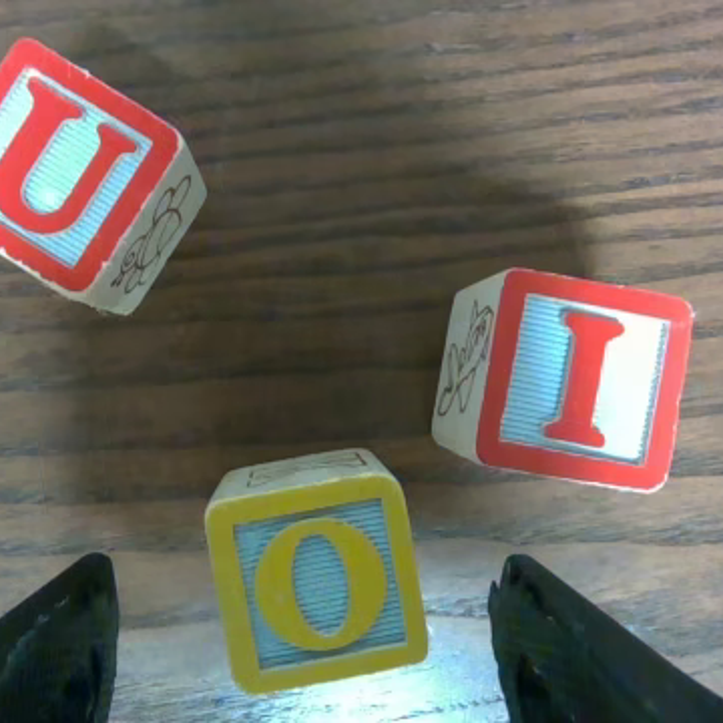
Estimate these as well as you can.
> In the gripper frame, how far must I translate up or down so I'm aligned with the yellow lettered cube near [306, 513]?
Up 10 mm.
